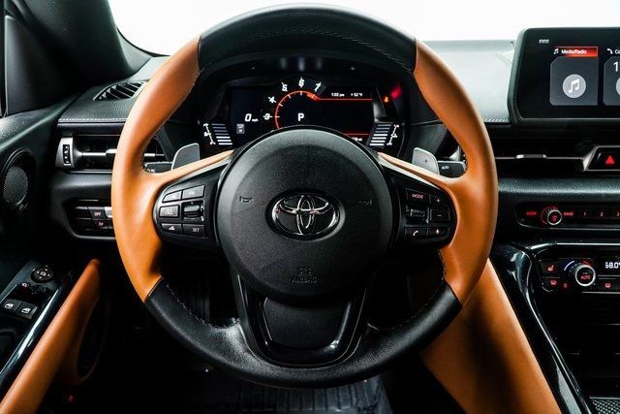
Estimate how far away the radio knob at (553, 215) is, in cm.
56.6
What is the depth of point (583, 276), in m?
0.541
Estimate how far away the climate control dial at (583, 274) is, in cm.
54.8
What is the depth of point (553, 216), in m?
0.559
